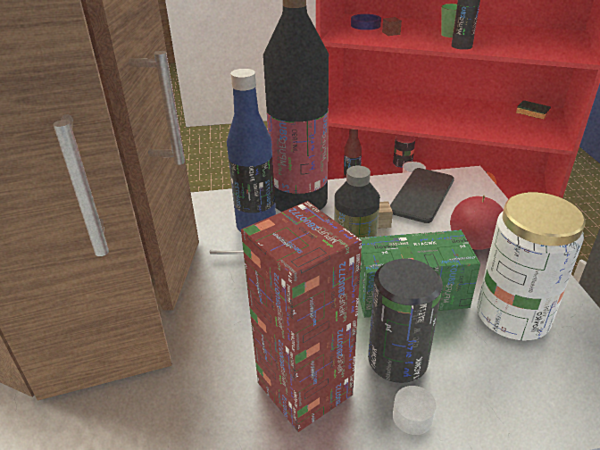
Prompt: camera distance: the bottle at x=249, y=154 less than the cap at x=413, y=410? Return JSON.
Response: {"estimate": false}

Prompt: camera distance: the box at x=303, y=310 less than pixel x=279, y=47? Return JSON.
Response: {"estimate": true}

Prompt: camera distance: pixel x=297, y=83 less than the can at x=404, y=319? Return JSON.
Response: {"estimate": false}

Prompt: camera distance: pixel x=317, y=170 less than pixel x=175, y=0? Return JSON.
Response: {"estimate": true}

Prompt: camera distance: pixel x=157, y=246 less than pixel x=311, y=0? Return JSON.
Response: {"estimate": true}

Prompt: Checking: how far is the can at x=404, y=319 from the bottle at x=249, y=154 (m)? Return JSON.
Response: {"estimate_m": 0.313}

